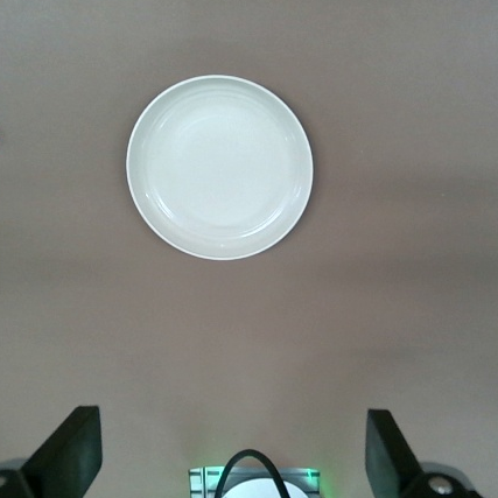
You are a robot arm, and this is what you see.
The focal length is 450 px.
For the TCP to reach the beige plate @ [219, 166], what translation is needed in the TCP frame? left by 0.039m, up by 0.118m and forward by 0.352m
